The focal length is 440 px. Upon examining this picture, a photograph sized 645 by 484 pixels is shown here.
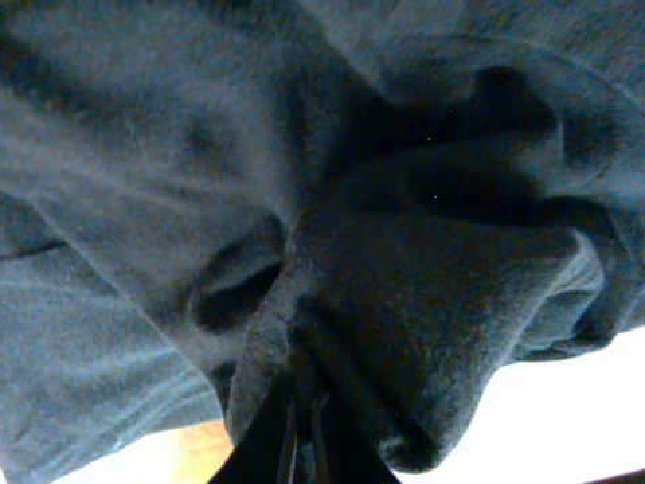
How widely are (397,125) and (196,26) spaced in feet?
0.174

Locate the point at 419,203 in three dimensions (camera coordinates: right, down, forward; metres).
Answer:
(0.026, -0.010, 0.118)

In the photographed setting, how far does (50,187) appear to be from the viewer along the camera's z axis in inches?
3.83

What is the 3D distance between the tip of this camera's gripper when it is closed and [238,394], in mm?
22

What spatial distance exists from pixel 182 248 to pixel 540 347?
13.0cm

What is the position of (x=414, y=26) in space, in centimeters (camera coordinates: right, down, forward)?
(2.0, -4.7, 9.5)

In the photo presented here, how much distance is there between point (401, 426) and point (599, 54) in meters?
0.101

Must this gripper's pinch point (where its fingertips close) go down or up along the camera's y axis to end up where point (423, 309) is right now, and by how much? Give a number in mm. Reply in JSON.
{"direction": "up", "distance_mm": 18}

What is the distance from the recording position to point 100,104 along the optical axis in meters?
0.089

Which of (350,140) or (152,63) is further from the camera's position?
(350,140)

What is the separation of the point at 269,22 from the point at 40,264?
7.9 cm

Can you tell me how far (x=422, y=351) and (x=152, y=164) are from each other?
7.4cm

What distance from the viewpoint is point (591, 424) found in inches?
10.67

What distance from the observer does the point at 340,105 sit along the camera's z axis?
0.104m

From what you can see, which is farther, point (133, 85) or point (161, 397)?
point (161, 397)

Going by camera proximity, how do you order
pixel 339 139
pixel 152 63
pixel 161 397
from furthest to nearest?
pixel 161 397 → pixel 339 139 → pixel 152 63

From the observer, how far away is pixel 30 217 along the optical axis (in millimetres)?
102

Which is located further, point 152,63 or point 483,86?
point 483,86

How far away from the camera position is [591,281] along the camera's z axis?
0.136 meters

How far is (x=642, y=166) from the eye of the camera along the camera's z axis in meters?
0.128

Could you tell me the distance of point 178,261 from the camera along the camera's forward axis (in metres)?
0.115

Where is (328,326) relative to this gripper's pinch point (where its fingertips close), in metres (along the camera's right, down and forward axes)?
(0.005, -0.014, 0.010)

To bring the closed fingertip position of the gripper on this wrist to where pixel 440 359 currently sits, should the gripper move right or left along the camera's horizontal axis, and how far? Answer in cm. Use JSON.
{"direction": "right", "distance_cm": 3.0}

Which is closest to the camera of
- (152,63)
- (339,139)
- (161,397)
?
(152,63)

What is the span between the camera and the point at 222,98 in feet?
0.312

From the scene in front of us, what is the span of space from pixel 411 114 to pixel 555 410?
217mm

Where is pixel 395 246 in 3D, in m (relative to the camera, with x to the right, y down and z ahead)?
(0.018, 0.001, 0.110)
